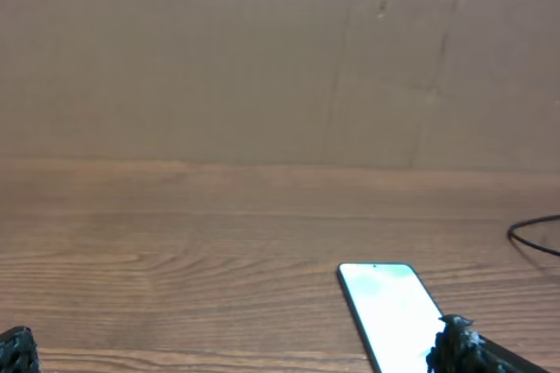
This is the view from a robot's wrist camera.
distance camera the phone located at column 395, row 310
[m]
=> 0.326 metres
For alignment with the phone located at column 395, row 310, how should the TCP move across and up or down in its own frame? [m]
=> 0.146 metres right; 0.147 metres down
